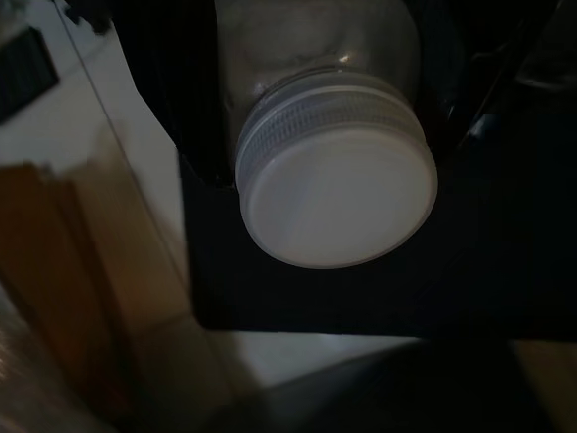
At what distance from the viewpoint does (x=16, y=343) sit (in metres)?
0.521

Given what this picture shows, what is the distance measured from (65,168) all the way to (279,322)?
604 millimetres

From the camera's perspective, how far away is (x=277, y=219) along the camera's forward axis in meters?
0.072

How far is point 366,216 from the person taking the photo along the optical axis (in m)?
0.072

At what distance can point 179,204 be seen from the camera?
0.815m

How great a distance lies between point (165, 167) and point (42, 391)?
46.2cm

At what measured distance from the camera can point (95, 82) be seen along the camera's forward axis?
856 mm

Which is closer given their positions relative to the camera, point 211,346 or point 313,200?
point 313,200

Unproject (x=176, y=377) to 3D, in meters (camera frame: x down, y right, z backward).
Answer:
(0.354, -0.245, -0.843)

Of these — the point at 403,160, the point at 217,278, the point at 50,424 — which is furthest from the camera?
the point at 217,278

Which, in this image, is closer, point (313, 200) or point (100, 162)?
point (313, 200)

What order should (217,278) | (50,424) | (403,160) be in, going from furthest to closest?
1. (217,278)
2. (50,424)
3. (403,160)

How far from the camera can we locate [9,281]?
57.0cm

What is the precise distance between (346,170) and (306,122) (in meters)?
0.010

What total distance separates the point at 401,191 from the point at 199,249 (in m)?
0.768

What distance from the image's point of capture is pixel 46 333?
586 millimetres

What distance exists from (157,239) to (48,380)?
355mm

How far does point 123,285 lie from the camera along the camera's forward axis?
0.866 m

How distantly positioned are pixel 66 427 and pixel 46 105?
0.713 meters

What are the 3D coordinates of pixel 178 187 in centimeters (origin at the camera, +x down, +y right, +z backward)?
(-6.0, -22.7, -81.4)

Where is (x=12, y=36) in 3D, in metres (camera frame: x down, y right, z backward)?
(-0.406, -0.623, -0.886)

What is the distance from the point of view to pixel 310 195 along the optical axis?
6.8 centimetres

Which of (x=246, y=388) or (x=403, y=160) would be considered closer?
(x=403, y=160)
